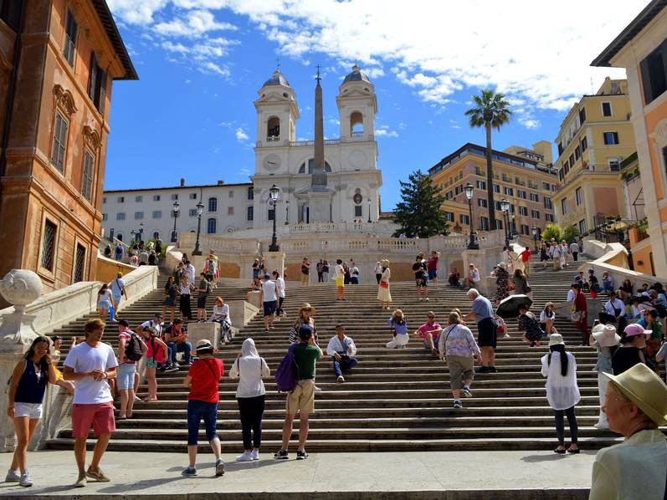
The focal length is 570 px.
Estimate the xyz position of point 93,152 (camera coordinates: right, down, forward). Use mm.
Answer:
(-10555, -4283, 25025)

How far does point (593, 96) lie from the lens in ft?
178

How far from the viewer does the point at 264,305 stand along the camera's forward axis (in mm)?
16592

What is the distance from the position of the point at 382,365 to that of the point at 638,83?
20.2 meters

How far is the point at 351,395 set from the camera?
11.0 meters

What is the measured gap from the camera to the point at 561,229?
55133 millimetres

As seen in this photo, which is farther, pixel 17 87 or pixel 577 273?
pixel 577 273

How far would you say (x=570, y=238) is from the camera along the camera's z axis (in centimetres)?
4755

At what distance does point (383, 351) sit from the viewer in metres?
13.4

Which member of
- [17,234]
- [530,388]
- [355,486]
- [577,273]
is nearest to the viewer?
[355,486]

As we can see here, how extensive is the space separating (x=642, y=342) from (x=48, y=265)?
1839 centimetres

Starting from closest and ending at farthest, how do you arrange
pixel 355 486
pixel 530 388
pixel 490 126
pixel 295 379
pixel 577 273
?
1. pixel 355 486
2. pixel 295 379
3. pixel 530 388
4. pixel 577 273
5. pixel 490 126

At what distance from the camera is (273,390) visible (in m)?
11.3

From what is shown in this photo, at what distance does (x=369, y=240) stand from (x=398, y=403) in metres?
25.3

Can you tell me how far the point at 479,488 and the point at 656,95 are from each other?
23.5 meters

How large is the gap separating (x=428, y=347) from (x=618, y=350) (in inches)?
213

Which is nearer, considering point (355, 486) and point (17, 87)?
point (355, 486)

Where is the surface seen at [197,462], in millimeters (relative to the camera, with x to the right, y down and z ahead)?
(-1890, 2971, 7931)

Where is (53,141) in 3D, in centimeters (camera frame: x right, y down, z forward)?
(-996, -386, 2030)

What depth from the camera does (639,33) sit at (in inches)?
957

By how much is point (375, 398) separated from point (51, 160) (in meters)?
15.4

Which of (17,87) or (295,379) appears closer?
(295,379)

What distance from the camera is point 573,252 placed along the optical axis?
33.3 m
